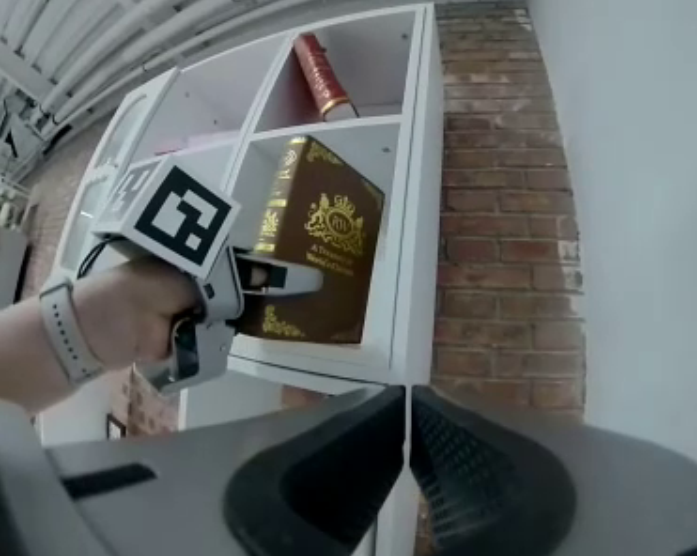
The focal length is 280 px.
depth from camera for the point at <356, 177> 35.5 centimetres
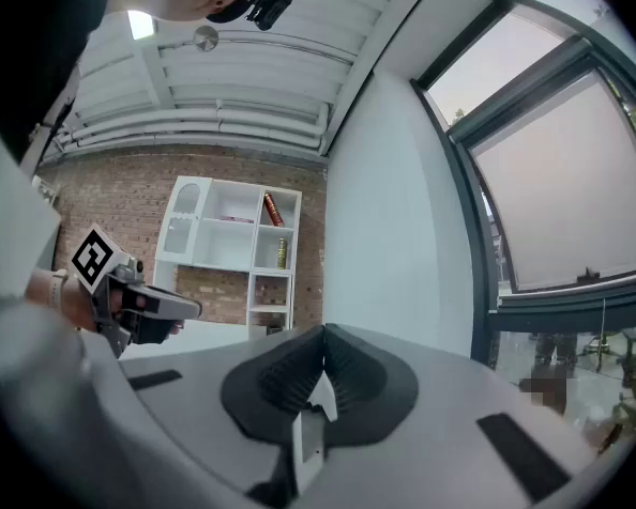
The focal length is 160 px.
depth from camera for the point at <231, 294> 125.0 centimetres
